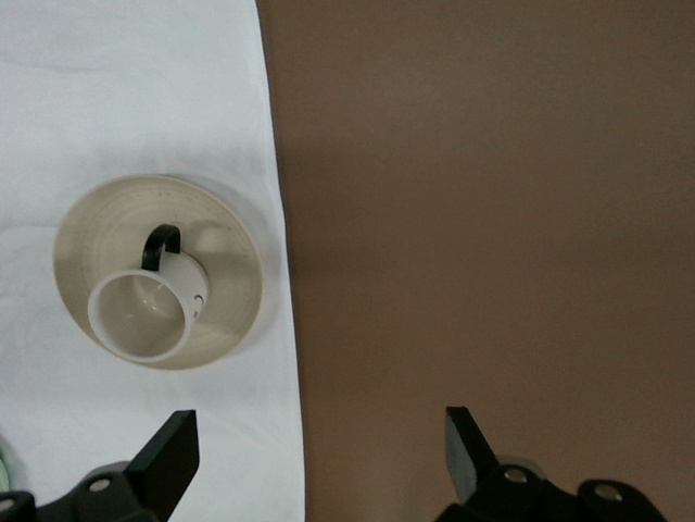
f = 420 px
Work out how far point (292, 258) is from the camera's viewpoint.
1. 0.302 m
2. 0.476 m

2

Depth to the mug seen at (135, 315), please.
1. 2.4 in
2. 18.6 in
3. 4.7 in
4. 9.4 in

2

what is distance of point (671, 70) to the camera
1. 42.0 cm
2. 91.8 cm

1

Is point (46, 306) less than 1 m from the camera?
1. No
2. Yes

2

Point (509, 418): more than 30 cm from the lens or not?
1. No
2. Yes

2

